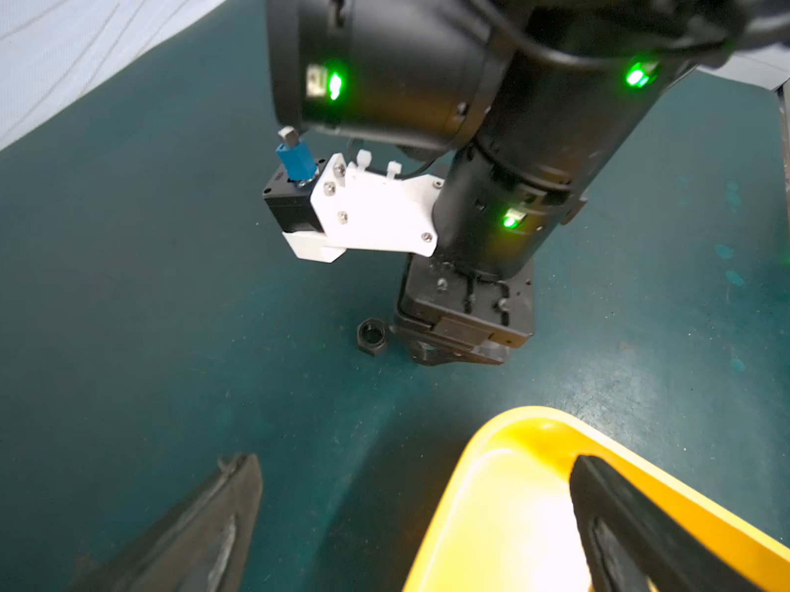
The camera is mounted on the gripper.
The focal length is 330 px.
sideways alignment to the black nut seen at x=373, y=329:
left: 3.3 cm
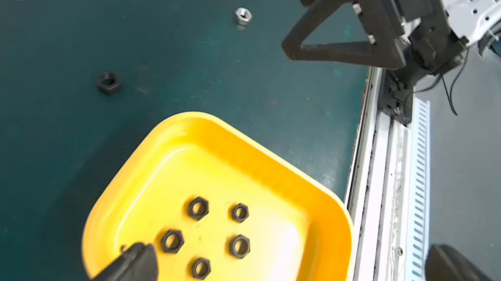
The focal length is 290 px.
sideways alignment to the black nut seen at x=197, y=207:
left: 10.5 cm
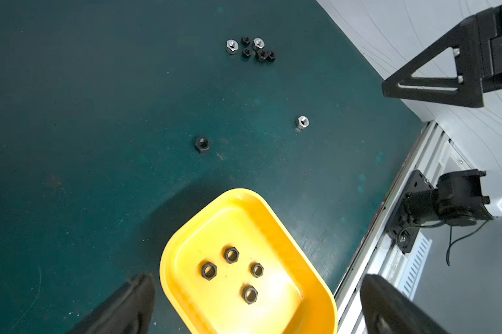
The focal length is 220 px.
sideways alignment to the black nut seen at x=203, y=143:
left: 9.3 cm
